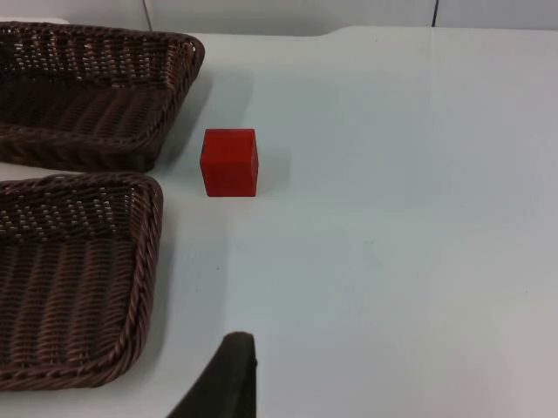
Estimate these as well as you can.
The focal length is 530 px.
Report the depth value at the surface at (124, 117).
roughly 0.597 metres
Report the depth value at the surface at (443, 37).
roughly 0.692 metres
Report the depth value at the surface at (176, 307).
roughly 0.452 metres
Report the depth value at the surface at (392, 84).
roughly 0.633 metres
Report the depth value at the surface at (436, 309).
roughly 0.436 metres
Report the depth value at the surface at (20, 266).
roughly 0.476 metres
